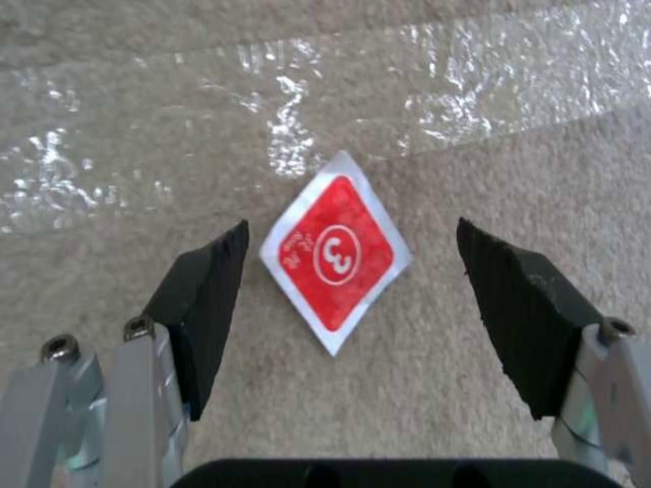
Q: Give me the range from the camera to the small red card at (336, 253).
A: 160 mm
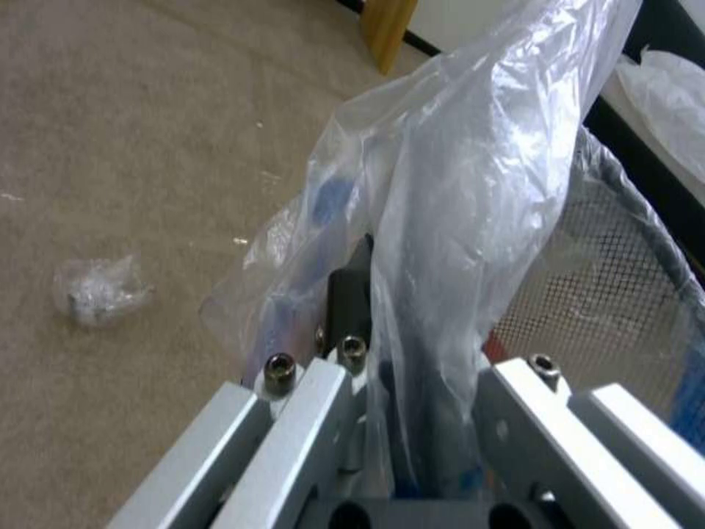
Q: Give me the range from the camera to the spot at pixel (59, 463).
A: 390 mm
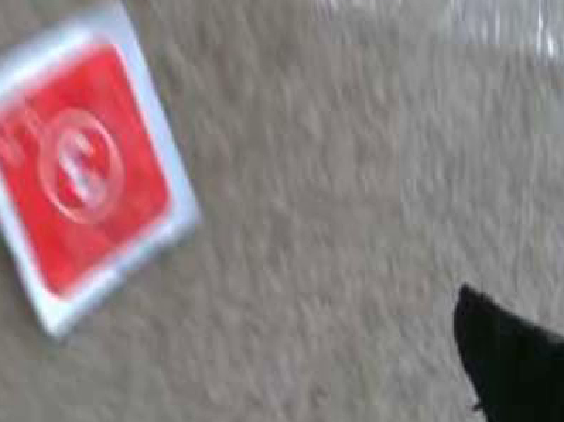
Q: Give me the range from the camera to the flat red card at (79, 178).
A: 195 mm
